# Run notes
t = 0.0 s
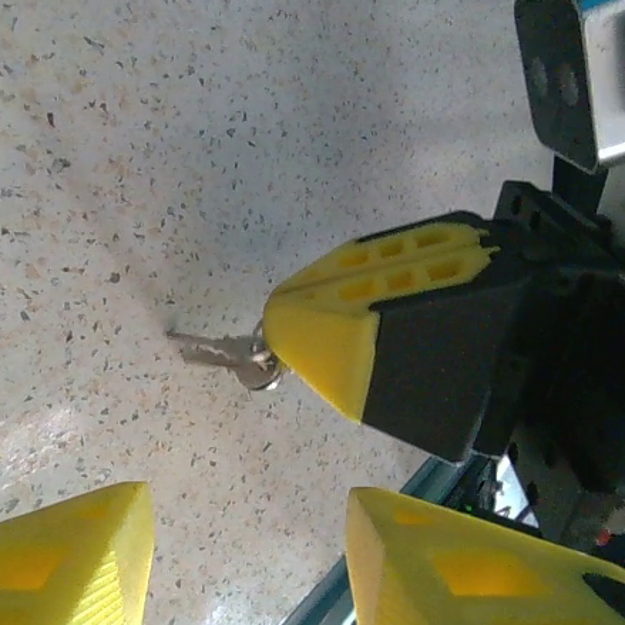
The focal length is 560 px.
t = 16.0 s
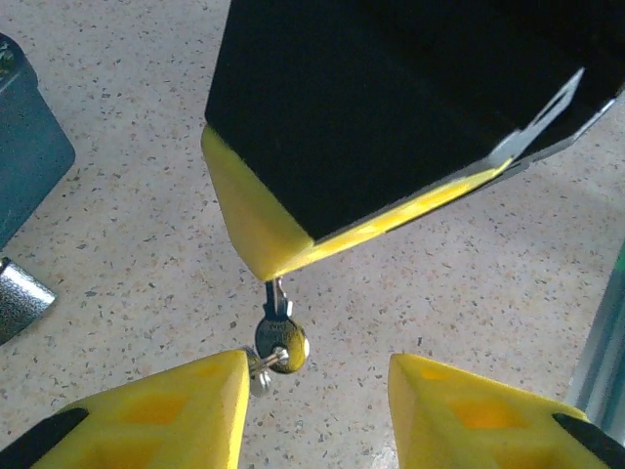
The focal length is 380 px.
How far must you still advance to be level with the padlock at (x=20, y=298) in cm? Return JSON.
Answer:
{"value_cm": 7}
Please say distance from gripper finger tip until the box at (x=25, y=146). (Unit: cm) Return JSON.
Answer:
{"value_cm": 17}
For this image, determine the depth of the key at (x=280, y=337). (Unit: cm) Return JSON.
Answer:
{"value_cm": 10}
